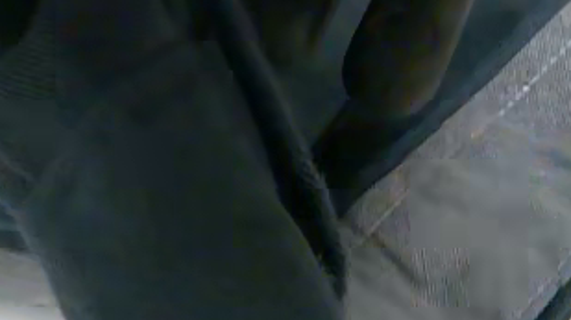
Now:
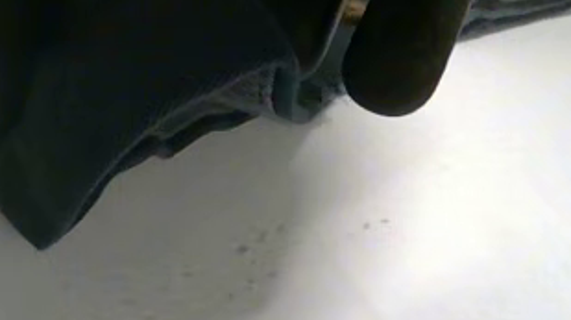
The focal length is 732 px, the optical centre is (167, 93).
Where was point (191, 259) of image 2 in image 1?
out of view
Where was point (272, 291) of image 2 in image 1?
out of view
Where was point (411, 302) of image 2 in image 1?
out of view
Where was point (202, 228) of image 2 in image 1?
out of view
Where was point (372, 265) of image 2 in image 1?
out of view
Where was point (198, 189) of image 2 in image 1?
out of view
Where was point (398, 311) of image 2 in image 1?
out of view
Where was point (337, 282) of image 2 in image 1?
out of view
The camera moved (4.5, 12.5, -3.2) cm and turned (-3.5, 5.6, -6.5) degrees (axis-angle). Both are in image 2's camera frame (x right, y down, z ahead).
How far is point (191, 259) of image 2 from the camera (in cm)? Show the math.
In image 1: out of view, so can't triangulate
Depth ≈ 13.5 cm
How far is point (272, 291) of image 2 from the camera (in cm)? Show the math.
In image 1: out of view, so can't triangulate
Depth ≈ 13.9 cm
